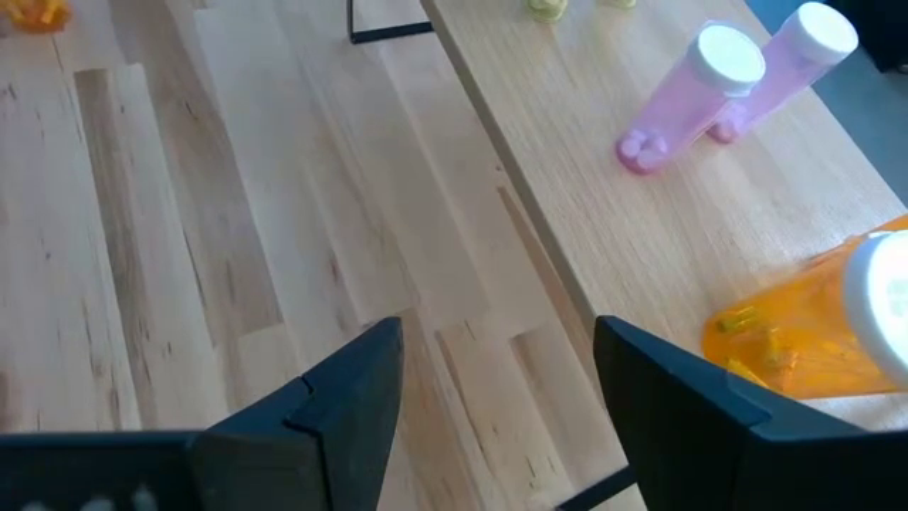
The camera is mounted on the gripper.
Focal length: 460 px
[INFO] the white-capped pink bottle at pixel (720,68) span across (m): 0.025
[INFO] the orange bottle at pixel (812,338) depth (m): 0.152
